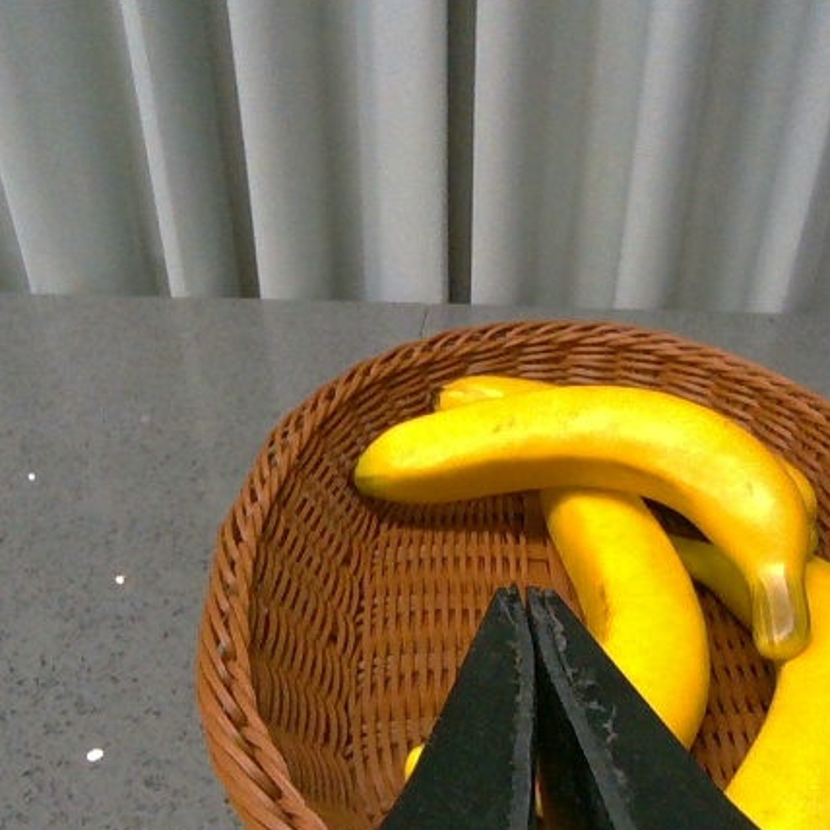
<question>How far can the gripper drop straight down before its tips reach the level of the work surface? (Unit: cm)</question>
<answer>16.4 centimetres.</answer>
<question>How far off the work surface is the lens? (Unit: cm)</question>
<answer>23.5 centimetres.</answer>
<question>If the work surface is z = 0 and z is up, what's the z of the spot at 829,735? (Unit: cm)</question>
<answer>4.8 centimetres.</answer>
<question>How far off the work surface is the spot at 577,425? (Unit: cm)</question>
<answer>7.9 centimetres.</answer>
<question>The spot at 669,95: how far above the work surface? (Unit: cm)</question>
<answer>16.1 centimetres.</answer>
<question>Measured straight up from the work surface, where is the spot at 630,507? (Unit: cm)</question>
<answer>4.9 centimetres.</answer>
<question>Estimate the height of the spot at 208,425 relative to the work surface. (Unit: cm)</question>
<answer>0.0 centimetres.</answer>
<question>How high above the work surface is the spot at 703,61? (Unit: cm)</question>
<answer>18.3 centimetres.</answer>
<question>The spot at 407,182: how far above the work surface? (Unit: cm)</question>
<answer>9.4 centimetres.</answer>
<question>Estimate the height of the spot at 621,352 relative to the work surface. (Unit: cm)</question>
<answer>6.2 centimetres.</answer>
